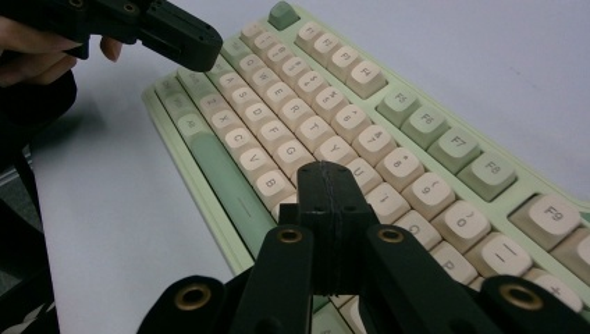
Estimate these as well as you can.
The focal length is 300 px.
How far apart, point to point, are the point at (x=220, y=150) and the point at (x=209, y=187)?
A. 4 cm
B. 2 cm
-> B
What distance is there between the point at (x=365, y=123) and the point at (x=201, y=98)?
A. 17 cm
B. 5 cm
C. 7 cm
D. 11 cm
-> D
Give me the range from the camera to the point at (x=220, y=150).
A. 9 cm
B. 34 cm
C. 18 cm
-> C
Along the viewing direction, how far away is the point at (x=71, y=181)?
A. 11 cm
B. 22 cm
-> B
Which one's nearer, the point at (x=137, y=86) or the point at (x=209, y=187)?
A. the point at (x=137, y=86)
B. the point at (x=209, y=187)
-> B
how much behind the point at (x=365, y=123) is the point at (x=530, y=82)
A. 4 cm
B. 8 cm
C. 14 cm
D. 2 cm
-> A
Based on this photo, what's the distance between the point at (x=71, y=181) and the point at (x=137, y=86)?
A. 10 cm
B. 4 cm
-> A
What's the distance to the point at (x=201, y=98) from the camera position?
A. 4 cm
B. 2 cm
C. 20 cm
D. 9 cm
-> C
